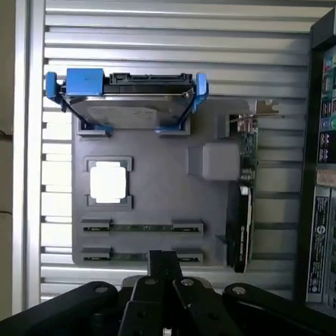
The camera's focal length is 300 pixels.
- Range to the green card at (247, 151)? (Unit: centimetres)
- 30.6 cm.
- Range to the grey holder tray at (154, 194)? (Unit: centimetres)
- 36.7 cm.
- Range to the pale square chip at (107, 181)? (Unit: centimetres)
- 34.9 cm.
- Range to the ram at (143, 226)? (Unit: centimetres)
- 36.5 cm.
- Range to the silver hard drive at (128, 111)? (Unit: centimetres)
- 26.0 cm.
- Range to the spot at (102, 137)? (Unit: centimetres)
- 36.0 cm.
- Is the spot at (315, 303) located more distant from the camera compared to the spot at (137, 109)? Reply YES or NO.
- YES.
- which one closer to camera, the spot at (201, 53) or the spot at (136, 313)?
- The spot at (136, 313).
